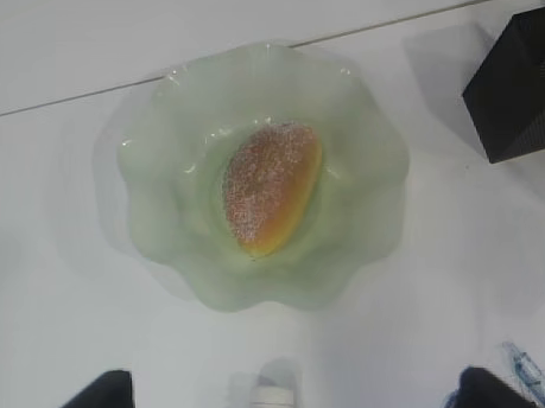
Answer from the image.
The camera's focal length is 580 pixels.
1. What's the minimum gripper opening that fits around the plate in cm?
21.5
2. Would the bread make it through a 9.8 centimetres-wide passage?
yes
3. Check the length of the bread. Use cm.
10.5
